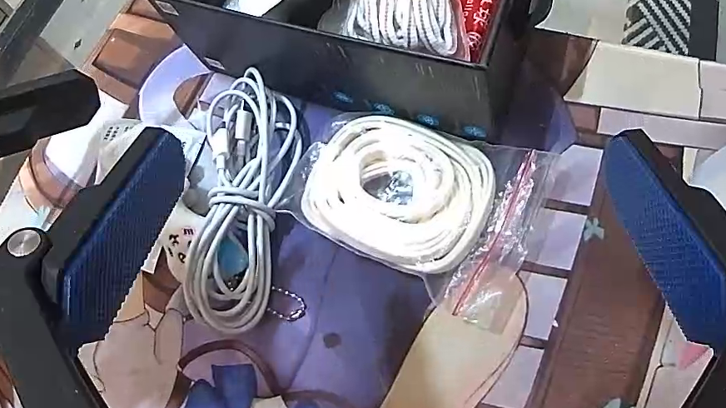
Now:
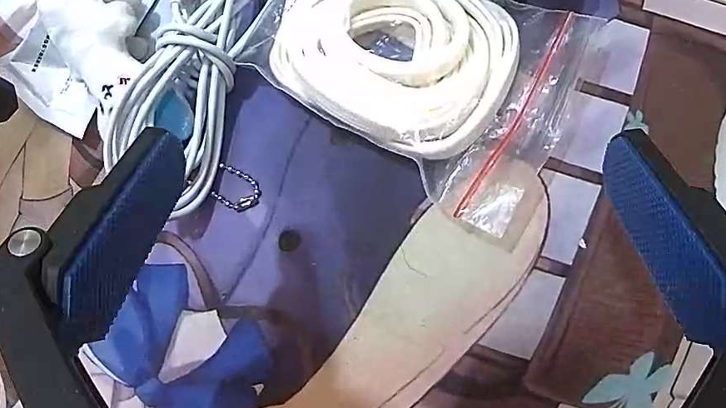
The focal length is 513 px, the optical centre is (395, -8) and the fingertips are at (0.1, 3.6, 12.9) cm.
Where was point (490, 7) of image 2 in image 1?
[470, 153]
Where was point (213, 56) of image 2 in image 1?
[257, 209]
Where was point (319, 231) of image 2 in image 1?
[354, 332]
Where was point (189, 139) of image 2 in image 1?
[245, 270]
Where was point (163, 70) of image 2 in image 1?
[219, 224]
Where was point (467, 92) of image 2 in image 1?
[456, 222]
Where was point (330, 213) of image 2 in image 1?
[361, 319]
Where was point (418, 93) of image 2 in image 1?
[418, 227]
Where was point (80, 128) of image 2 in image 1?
[151, 265]
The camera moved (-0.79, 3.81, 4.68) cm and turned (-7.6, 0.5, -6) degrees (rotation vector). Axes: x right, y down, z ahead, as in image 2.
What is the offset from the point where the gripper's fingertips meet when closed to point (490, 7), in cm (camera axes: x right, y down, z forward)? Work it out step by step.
In image 1: (470, 153)
Lens distortion: too large to triangulate
Estimated depth ≈ 17.0 cm
Right of the camera = (x - centre x) * depth / focal length = (490 - 395) * 17.0 / 513 = 3.1 cm
Down from the camera = (y - centre y) * depth / focal length = (7 - (-8)) * 17.0 / 513 = 0.5 cm
Offset = (right, down, depth) - fingertips = (3.1, 0.5, 17.0) - (0.1, 3.6, 12.9) = (3.0, -3.1, 4.1) cm
Would the fingertips close on that exact spot? no
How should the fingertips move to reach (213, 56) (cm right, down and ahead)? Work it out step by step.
In image 1: (257, 209)
Lens distortion: too large to triangulate
Estimated depth ≈ 16.6 cm
Right of the camera ≈ -6.2 cm
Down from the camera ≈ 2.2 cm
Offset = (right, down, depth) - fingertips = (-6.2, 2.2, 16.6) - (0.1, 3.6, 12.9) = (-6.3, -1.4, 3.7) cm
Would the fingertips close on that exact spot? no
